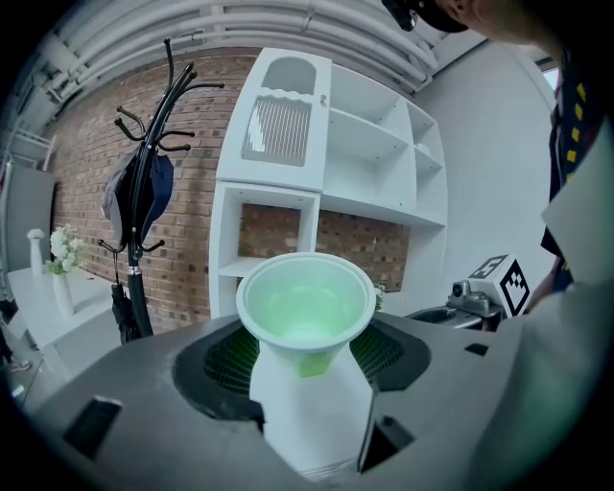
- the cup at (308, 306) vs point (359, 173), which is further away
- The more distant is point (359, 173).
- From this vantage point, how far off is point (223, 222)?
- That's 37.5cm.
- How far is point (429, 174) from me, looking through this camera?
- Maybe 63.2cm.
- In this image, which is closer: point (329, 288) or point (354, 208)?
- Point (329, 288) is nearer.
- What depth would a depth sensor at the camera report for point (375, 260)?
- Looks like 85.5cm.
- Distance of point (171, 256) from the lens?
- 57.5cm or so.
